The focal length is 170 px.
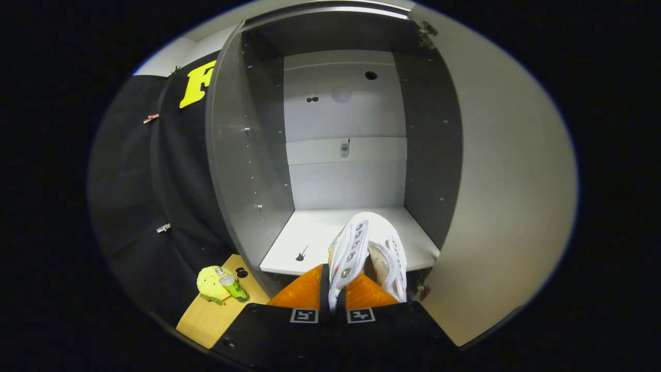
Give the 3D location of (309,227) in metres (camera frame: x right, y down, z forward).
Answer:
(-0.063, 0.100, 0.412)

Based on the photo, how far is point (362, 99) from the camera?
39.7 centimetres

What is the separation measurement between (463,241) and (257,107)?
45.2cm

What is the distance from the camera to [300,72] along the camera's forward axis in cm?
37.0

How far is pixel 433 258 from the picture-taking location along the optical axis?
250mm

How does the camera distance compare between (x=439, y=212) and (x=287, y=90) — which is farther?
(x=287, y=90)

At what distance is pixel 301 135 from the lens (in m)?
0.444

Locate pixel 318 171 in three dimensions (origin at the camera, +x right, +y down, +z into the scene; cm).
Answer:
(-4.6, -7.1, 48.1)

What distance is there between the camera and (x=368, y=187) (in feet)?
1.613

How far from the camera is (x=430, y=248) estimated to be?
278mm

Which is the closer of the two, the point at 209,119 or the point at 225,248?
the point at 209,119

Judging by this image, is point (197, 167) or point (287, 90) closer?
point (287, 90)

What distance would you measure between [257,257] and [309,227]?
17.1 cm

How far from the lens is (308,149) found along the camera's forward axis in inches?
18.01

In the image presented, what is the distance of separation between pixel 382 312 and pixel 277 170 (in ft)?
1.301

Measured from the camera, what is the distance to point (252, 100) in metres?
0.254

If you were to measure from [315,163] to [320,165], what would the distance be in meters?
0.018

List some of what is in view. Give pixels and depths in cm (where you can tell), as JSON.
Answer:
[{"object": "bottom shelf", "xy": [310, 232], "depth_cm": 38.7}, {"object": "white shoe", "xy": [361, 247]}, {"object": "plush toy", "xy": [210, 283], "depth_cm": 36.6}, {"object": "cabinet", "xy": [341, 129], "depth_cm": 43.3}, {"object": "bench", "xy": [206, 320]}]
